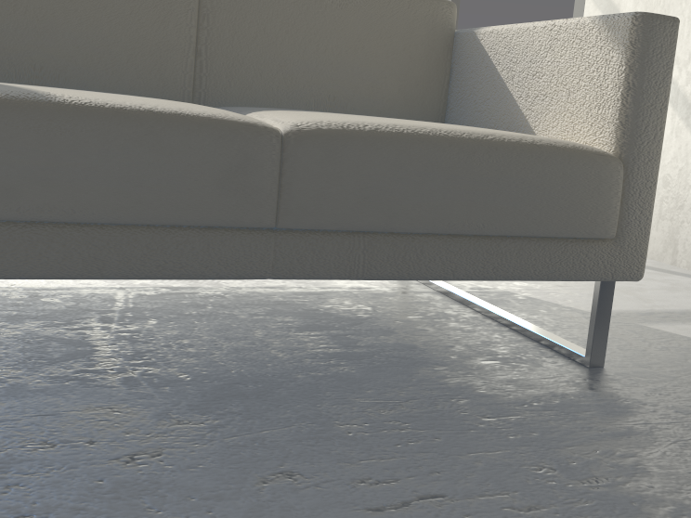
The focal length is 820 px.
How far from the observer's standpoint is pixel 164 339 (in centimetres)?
134

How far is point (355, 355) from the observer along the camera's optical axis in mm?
1341

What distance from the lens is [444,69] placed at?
180cm

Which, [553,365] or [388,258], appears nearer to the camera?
[388,258]

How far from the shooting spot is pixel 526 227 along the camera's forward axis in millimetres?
1239

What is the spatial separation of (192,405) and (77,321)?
419 millimetres

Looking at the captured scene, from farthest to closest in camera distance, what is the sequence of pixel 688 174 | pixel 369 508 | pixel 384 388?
pixel 688 174
pixel 384 388
pixel 369 508

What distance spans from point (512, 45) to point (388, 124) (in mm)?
554

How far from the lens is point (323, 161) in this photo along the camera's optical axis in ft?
3.61

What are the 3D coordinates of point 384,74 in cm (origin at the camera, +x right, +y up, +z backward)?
(8, 40, -175)

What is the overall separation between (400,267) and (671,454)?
44cm

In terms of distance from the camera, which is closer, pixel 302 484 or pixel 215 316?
pixel 302 484

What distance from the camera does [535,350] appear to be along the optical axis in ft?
4.78

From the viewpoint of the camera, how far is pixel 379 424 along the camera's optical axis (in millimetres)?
1054

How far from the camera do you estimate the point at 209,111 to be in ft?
3.52

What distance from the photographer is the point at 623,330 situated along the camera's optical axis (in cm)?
166

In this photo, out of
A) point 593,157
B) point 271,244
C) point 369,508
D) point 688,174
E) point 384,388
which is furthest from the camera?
point 688,174

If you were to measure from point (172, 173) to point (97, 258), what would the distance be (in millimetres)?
139

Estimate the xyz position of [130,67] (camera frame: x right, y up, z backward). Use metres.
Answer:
(-0.41, 0.36, -1.56)

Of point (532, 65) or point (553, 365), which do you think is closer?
point (553, 365)

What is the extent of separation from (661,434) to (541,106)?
66cm

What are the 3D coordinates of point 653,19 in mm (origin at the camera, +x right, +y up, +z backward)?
(489, 381, -1271)

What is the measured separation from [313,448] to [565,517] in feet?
0.96
